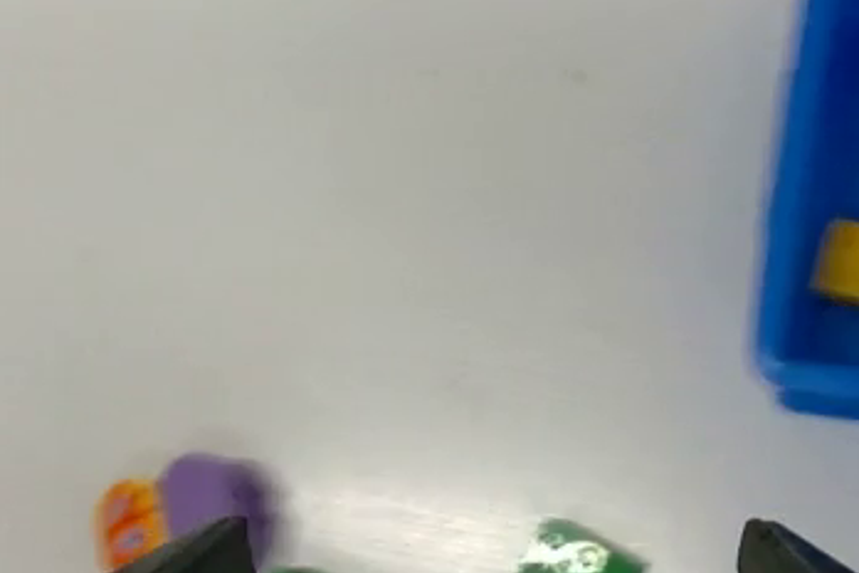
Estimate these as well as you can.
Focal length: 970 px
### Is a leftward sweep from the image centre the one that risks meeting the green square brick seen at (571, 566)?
No.

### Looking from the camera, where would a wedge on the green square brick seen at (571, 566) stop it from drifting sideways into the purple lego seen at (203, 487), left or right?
Left.

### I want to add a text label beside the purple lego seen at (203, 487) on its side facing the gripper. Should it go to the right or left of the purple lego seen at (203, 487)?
Right.

